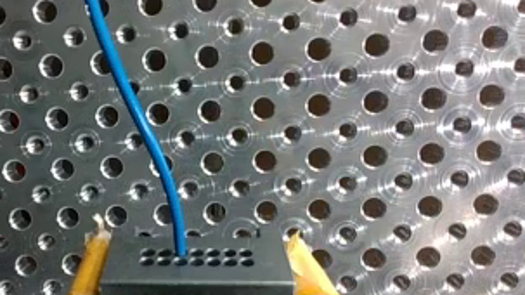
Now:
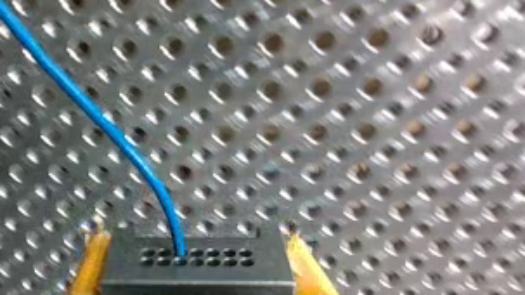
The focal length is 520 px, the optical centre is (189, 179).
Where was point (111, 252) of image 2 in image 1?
on the gripper
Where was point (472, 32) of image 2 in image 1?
out of view
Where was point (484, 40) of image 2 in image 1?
out of view
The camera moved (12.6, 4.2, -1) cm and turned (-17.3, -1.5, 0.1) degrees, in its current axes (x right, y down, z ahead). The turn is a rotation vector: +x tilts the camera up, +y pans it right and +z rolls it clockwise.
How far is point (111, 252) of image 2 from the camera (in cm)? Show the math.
In image 1: it moves with the camera, so can't triangulate
Estimated depth ≈ 12.1 cm
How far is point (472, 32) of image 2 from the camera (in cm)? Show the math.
In image 1: out of view, so can't triangulate
Estimated depth ≈ 19.8 cm
